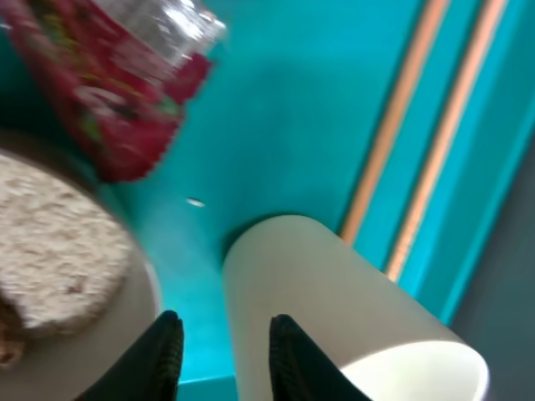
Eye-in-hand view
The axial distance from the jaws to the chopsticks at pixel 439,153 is 3.5 inches.
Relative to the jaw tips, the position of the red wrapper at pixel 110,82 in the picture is higher.
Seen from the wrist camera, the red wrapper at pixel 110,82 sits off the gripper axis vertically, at 2.3 inches up.
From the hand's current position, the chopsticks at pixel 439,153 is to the right.
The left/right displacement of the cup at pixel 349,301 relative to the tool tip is 1.6 inches to the right.
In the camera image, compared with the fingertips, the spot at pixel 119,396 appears lower.
